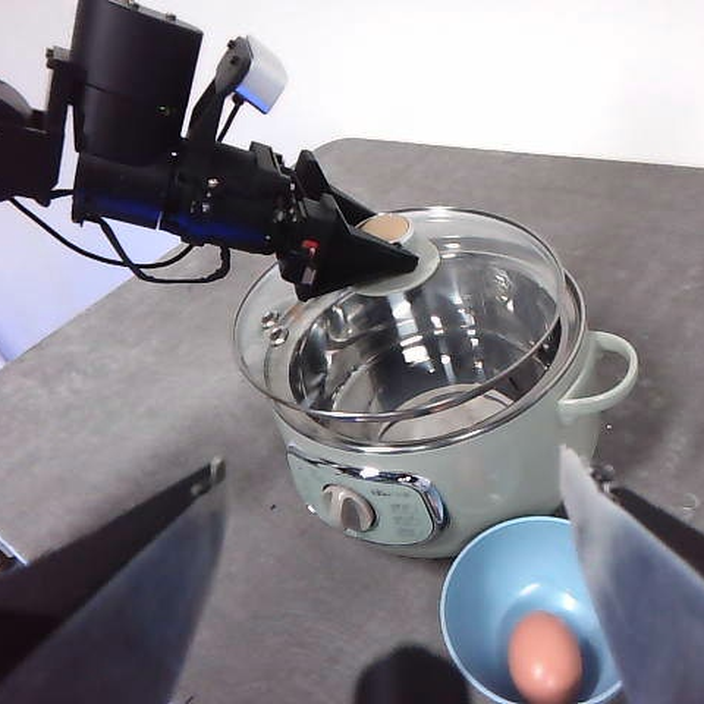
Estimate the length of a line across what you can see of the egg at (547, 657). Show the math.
True size: about 4.3 cm
Opposite edges: (508, 657), (581, 657)
Size in pixels = 581 - 508 = 73 px
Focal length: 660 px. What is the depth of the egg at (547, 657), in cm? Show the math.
Distance from the camera = focal length * true size / size in pixels = 660 * 4.3 / 73 = 38.9 cm
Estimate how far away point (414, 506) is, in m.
0.412
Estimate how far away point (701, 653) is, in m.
0.086
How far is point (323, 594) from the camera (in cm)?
48.6
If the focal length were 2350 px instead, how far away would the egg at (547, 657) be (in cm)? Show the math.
Distance from the camera = focal length * true size / size in pixels = 2350 * 4.3 / 73 = 138.4 cm
